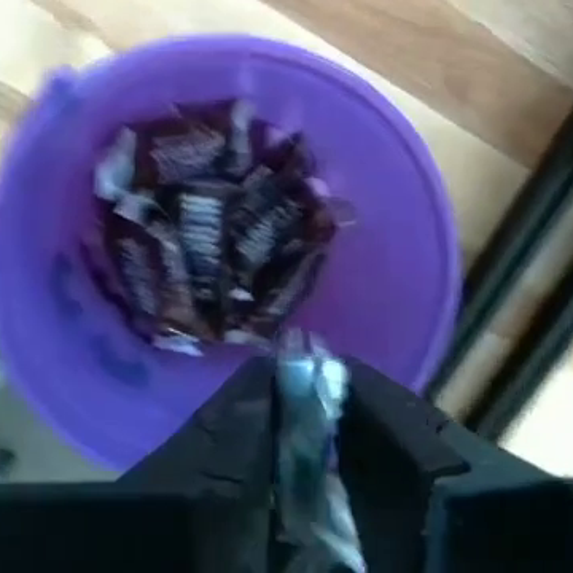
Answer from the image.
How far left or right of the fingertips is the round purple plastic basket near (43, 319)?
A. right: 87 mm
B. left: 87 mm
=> B
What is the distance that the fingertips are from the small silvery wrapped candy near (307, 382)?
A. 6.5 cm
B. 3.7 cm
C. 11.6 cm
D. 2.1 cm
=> D
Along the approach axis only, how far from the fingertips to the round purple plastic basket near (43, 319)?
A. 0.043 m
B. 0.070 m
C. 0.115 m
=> B
